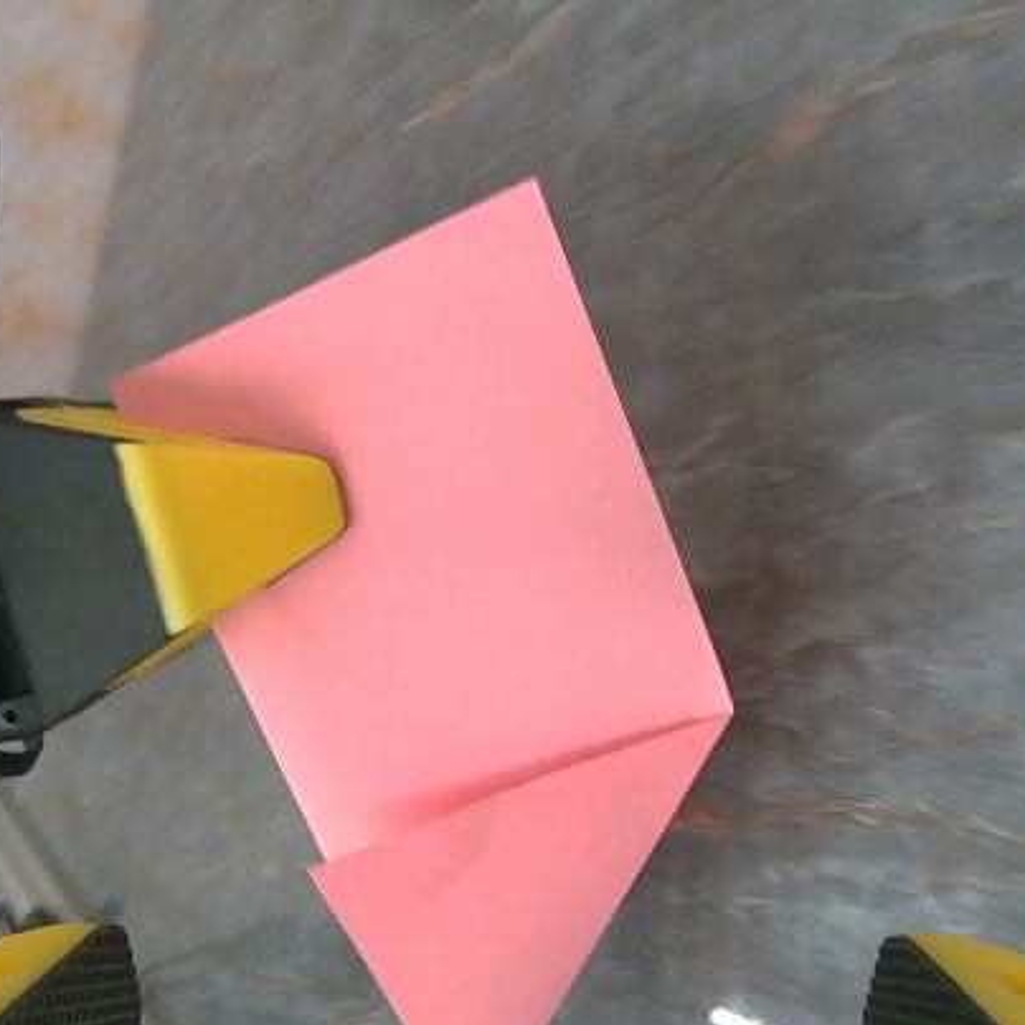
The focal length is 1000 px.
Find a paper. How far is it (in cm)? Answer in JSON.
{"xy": [485, 691], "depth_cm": 19.2}
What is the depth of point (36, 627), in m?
0.182
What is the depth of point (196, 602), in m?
0.176
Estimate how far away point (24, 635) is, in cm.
18.3
